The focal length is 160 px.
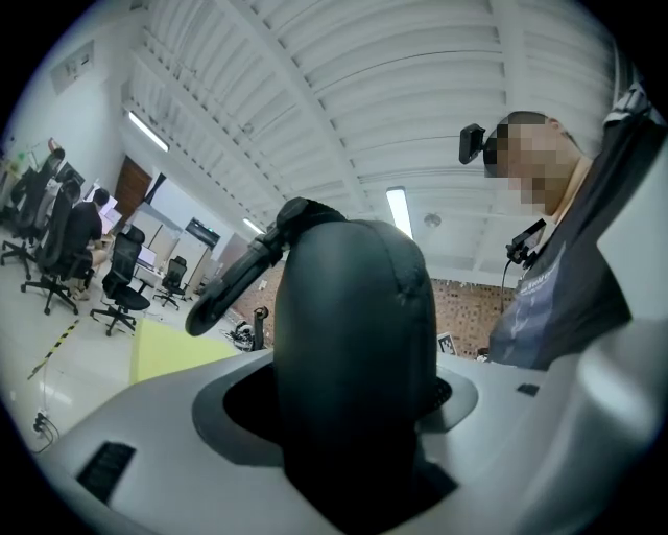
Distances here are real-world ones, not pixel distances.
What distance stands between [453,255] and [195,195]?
5.581 meters

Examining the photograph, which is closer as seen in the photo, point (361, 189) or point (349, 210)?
point (361, 189)

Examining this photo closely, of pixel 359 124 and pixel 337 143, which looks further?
pixel 337 143

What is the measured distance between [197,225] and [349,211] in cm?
866.6

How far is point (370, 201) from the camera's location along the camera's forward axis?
2.126m

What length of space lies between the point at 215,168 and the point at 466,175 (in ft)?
13.382

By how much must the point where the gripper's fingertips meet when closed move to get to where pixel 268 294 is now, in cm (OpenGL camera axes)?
(-191.3, -67.5, -408.7)

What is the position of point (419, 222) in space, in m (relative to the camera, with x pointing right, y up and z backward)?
(1.212, 0.681, -2.120)

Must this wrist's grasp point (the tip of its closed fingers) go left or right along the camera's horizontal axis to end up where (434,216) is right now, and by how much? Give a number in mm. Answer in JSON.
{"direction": "right", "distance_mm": 1054}

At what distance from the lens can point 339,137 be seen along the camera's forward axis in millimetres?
1424

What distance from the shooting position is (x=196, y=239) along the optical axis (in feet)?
11.972

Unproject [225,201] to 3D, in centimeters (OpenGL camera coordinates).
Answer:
(-263.3, 160.0, -314.1)

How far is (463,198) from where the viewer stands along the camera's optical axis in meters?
1.475

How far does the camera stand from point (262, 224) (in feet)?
12.941

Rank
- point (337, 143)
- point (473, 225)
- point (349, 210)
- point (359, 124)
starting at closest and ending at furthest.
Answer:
point (359, 124) → point (337, 143) → point (473, 225) → point (349, 210)

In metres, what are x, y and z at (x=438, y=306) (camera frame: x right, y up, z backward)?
(1.625, -0.612, -2.219)

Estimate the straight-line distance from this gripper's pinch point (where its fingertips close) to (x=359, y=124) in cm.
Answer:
187.1

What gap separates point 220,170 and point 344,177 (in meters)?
2.643

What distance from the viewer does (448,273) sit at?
7.802ft

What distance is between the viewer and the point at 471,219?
166.9cm

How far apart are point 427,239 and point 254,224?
3455 millimetres

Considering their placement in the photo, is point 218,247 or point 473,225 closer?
point 473,225

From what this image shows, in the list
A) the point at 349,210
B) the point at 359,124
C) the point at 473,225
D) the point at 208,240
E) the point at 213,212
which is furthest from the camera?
the point at 208,240

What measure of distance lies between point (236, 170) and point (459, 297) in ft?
14.497

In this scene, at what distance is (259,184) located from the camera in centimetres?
226.6

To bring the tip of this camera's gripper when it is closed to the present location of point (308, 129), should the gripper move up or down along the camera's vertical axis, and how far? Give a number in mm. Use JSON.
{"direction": "up", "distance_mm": 1620}

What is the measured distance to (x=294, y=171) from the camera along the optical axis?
2060 millimetres
